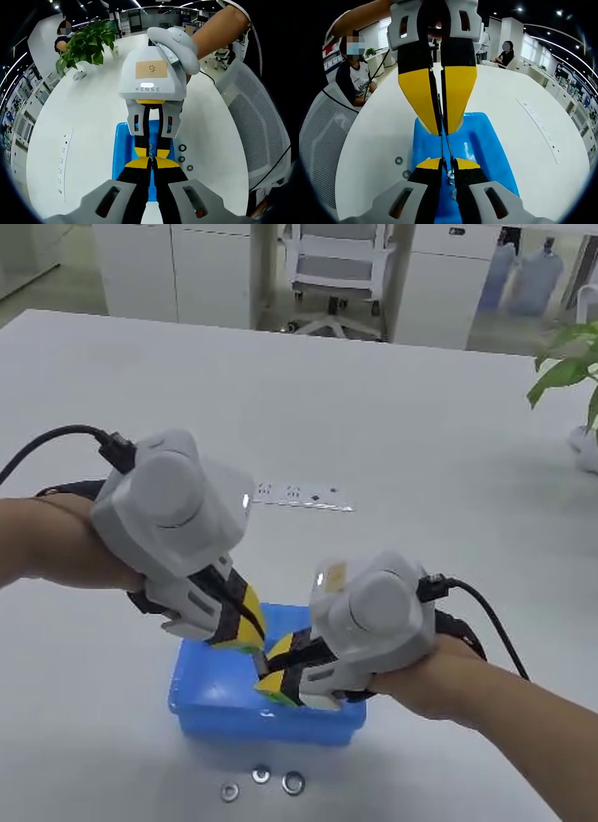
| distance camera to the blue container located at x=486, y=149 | 150 millimetres |
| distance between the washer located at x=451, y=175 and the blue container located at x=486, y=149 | 72 millimetres |
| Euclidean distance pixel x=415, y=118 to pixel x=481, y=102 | 192 millimetres |
